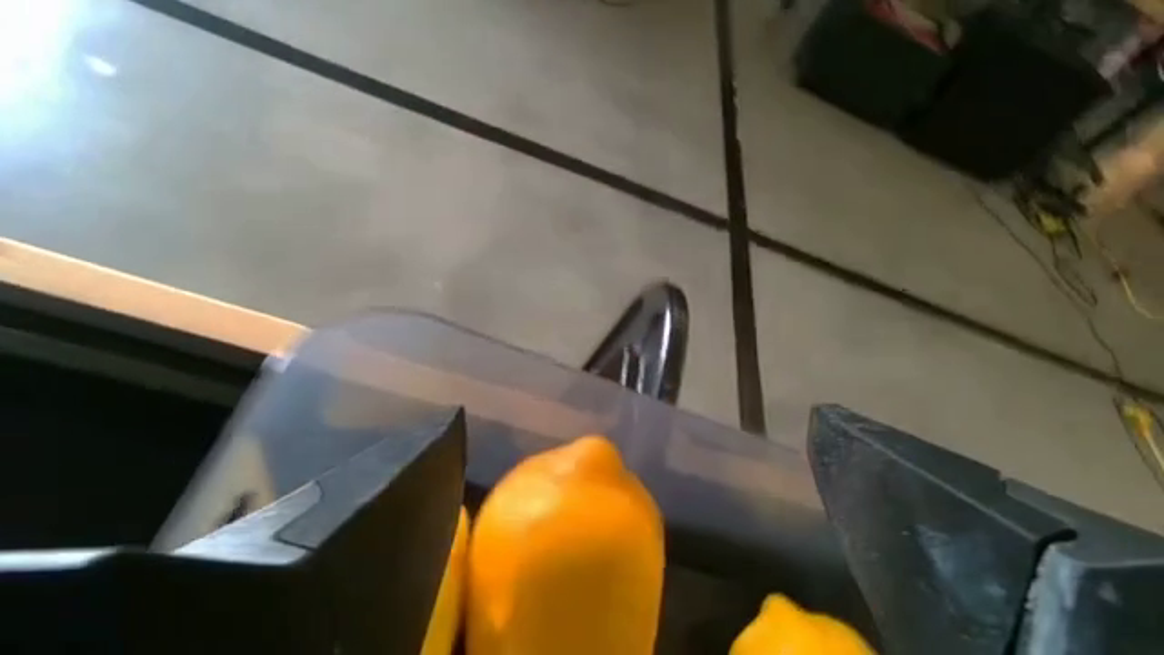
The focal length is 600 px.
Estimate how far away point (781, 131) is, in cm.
246.9
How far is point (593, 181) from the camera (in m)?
1.78
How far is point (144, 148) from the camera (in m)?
1.24
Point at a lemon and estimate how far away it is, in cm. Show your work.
Location: (568, 535)
Opposite edges: (468, 545), (664, 545)
Size in the image = 664 − 468 = 196 px
True size ≈ 4.5 cm
Depth = focal length × true size ÷ size in the image = 600 × 4.5 ÷ 196 = 13.8 cm
